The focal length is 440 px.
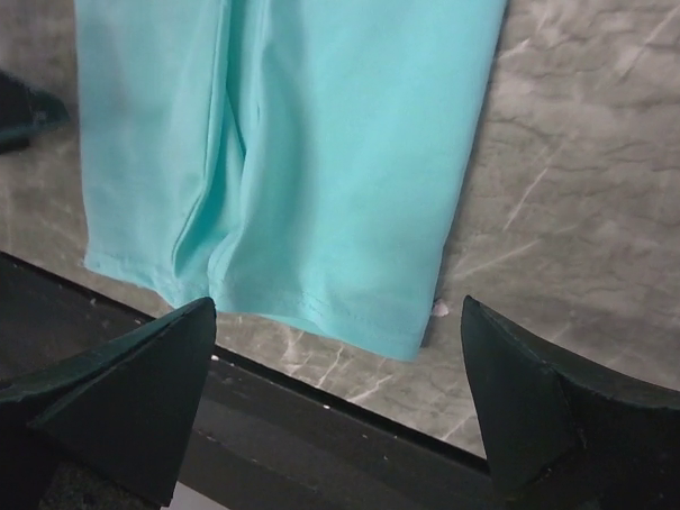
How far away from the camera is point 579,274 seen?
0.18 m

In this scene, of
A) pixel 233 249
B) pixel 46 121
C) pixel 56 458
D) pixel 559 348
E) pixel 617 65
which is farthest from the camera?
pixel 46 121

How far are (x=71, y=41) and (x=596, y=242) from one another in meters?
0.30

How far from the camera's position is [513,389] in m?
0.10

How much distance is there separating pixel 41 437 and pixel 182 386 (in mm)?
53

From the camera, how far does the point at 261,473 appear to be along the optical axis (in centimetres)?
28.6

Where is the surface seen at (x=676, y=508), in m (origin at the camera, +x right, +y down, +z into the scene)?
(0.041, 0.031, 0.053)

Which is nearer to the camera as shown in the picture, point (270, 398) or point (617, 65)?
point (617, 65)

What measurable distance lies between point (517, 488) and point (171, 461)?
0.09 metres

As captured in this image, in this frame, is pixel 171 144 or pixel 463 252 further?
pixel 171 144

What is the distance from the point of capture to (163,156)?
0.829 ft

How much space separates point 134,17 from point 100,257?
0.15 meters

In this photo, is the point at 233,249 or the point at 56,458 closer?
the point at 56,458

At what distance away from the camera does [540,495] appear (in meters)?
0.08

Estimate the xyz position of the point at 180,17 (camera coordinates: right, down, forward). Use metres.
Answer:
(-0.082, -0.122, 0.227)

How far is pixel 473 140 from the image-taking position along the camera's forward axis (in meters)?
0.19

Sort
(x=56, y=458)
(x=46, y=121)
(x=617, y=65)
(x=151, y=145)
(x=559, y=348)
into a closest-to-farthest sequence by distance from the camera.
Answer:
(x=56, y=458) → (x=559, y=348) → (x=617, y=65) → (x=46, y=121) → (x=151, y=145)

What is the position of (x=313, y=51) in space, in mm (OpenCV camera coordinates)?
(-12, -95, 204)

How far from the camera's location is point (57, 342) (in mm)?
335

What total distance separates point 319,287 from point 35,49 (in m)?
0.23

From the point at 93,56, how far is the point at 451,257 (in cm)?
23.0

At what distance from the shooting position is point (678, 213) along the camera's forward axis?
0.539 ft

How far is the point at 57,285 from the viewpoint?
322 millimetres
